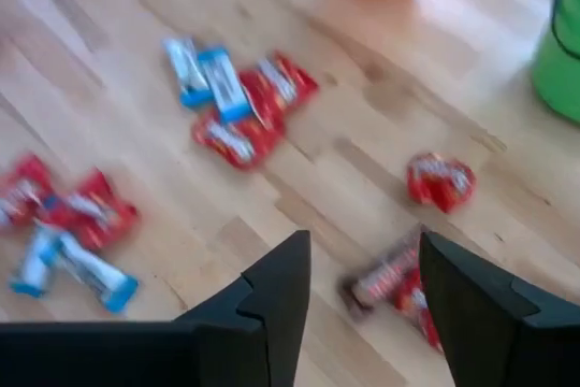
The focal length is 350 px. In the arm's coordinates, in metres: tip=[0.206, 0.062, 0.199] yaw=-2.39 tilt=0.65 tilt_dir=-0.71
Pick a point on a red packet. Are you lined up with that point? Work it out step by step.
Red packet: at (441, 178)
Spot straight below the gripper: (371, 277)
Error right in the image ≈ 0.066 m
Error up in the image ≈ 0.088 m
Image right, in the arm's axes = (cos(yaw), sin(yaw)) = (cos(-2.39), sin(-2.39)) = (-0.731, -0.683)
Image up, in the arm's axes = (-sin(yaw), cos(yaw)) = (0.683, -0.731)
Move = error right × image right + error up × image up = 0.066 × (-0.731, -0.683) + 0.088 × (0.683, -0.731) = (0.012, -0.109) m
Target = tip + move = (0.206, 0.062) + (0.012, -0.109) = (0.218, -0.047) m
Distance to move = √(0.012² + (-0.109)²) = 0.110 m
Lined up (within 0.02 m)? 0.110 ≥ 0.02, so no
